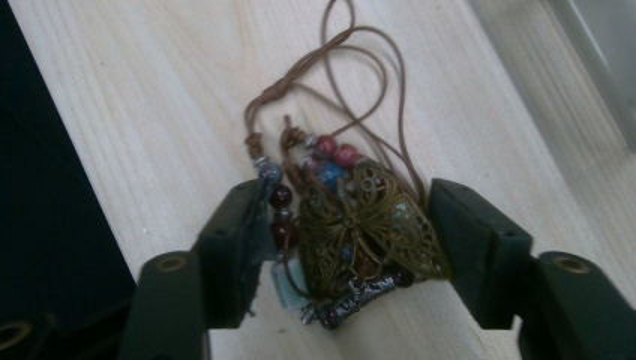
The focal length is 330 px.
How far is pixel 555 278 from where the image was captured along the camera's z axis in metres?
0.06

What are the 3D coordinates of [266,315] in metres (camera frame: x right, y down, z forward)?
(-0.017, 0.046, 0.110)

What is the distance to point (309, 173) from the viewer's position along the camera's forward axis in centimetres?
10.3

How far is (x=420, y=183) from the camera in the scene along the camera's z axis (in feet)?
0.36

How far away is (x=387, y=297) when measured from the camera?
0.356 ft

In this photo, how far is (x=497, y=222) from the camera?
0.227ft

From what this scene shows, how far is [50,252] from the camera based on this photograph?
0.372 ft

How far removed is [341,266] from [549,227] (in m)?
0.07

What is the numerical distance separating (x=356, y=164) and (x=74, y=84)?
103 mm

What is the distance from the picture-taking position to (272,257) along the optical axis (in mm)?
102

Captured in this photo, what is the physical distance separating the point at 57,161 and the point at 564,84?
0.18 metres

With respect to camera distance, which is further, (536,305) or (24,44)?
(24,44)

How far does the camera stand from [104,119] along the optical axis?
0.11 m

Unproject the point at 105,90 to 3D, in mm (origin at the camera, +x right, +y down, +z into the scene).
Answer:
(-74, -32, 114)

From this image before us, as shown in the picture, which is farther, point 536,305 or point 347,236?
point 347,236

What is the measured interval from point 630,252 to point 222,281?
12.9 cm
